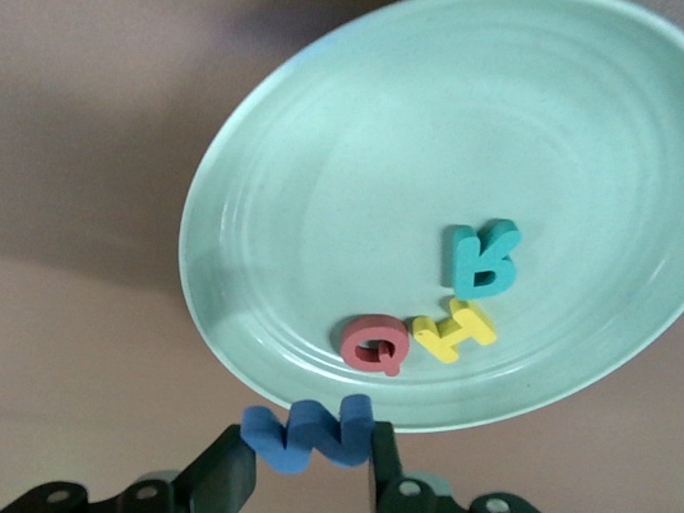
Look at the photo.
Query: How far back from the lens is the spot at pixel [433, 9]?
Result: 5.0 in.
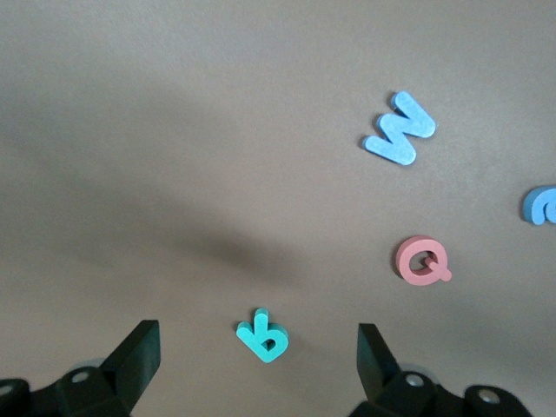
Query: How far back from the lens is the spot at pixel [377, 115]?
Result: 8.0 in.
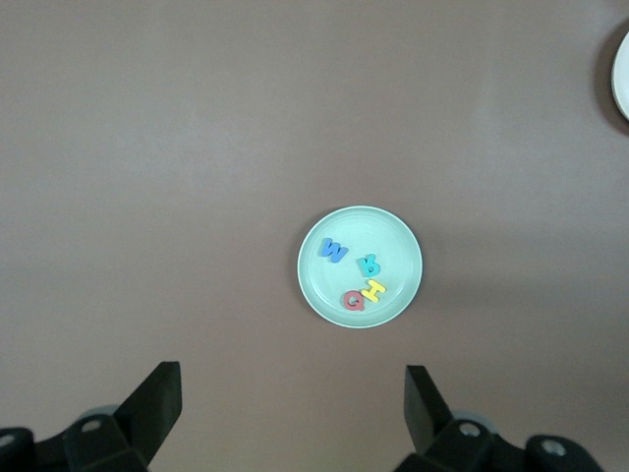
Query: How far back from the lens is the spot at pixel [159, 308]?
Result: 25.4 in.
